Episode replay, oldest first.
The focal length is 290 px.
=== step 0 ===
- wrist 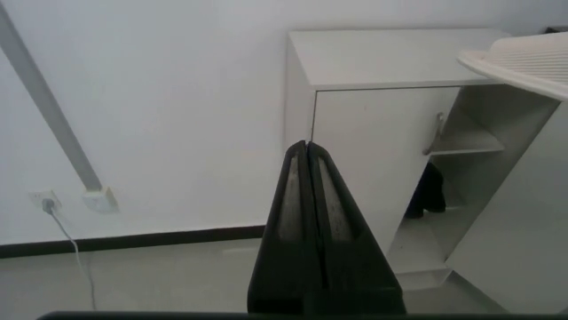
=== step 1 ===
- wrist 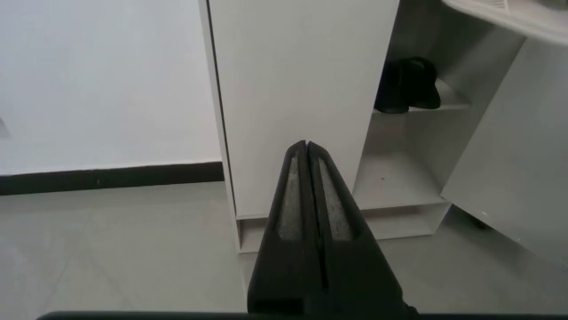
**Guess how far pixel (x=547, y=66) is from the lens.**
0.432 m

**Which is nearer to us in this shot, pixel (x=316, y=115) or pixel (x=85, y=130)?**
pixel (x=316, y=115)

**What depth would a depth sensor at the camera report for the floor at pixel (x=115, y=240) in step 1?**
0.723 m

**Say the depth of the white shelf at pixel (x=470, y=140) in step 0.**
0.692 m

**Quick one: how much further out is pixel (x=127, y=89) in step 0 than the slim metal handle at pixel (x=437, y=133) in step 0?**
0.170 m

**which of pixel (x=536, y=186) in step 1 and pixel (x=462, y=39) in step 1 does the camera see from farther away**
pixel (x=462, y=39) in step 1

